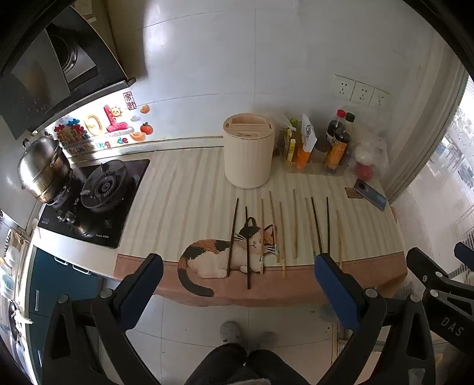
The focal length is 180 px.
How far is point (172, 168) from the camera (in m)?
0.648
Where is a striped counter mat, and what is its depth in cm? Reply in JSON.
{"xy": [184, 201], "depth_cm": 56.5}
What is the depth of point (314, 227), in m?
0.505
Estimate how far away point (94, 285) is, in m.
0.916
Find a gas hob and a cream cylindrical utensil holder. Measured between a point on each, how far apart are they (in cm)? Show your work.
Gas hob: at (97, 198), depth ~ 53.4 cm
Cream cylindrical utensil holder: at (248, 151), depth ~ 45.5 cm
Difference in the image plane ~ 57.0 cm
Depth difference = 53.4 - 45.5 = 7.9 cm
Straight-line distance = sqrt(difference in the image plane**2 + depth difference**2) = sqrt(57.0**2 + 7.9**2) = 57.5 cm
